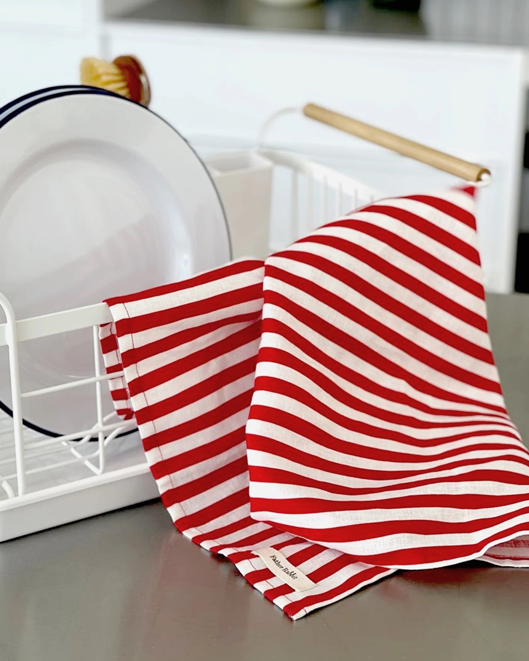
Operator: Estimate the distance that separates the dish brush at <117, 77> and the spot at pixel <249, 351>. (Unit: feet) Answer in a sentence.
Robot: The distance from the dish brush at <117, 77> to the spot at pixel <249, 351> is 1.0 ft.
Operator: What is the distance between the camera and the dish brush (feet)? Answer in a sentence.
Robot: Seen from the camera, the dish brush lies at a depth of 4.6 ft.
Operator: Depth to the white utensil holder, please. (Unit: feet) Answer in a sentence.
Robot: The depth of the white utensil holder is 5.1 ft.
